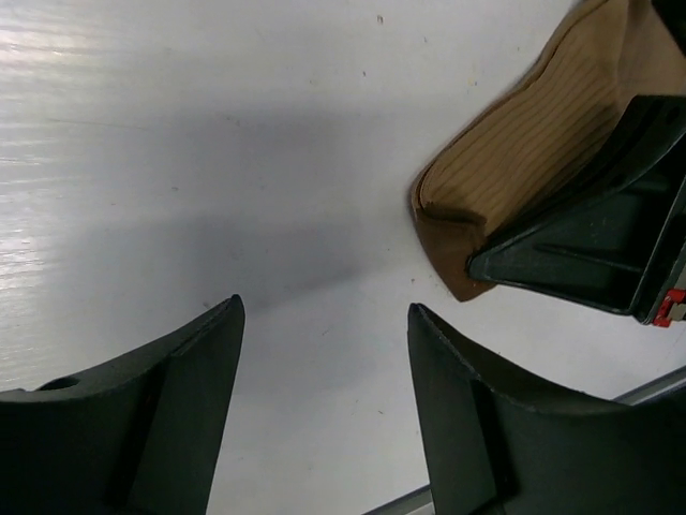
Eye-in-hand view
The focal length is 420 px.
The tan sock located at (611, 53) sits 9.0 inches from the gripper's fingertips.
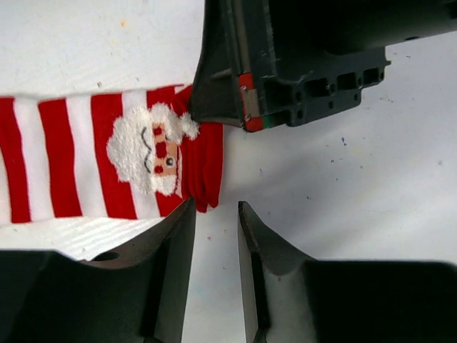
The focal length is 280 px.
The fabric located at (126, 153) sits 3.1 inches from the gripper's fingertips.
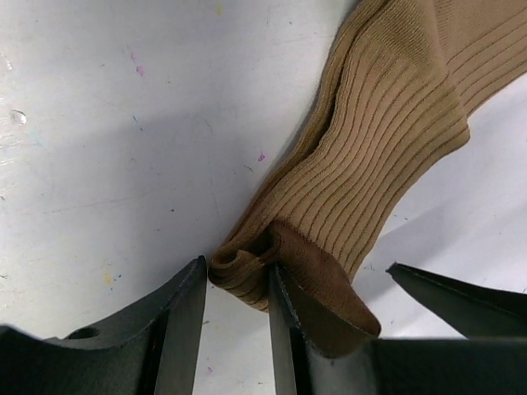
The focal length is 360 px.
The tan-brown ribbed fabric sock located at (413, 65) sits 4.3 inches from the gripper's fingertips.
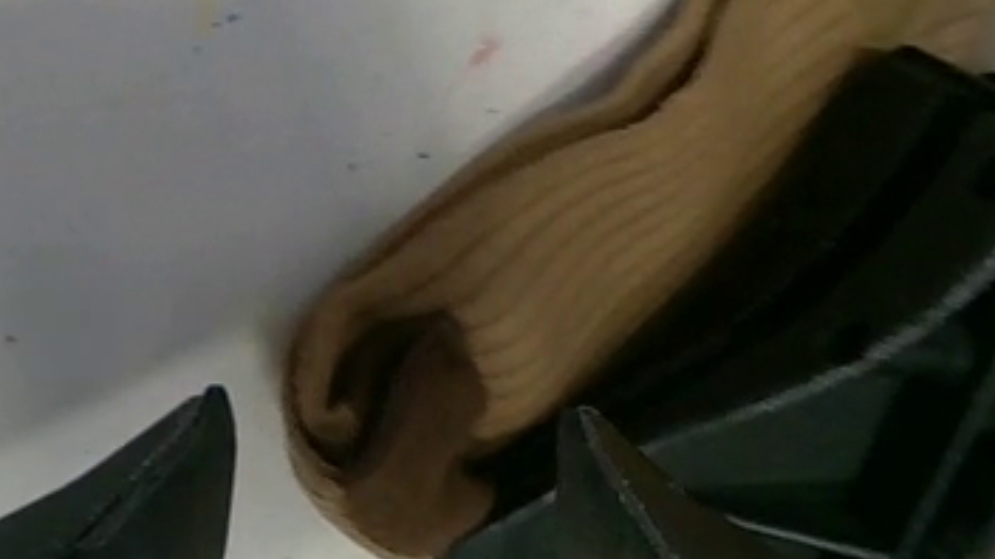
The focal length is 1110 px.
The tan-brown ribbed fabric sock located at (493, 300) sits 1.5 inches from the gripper's fingertips.
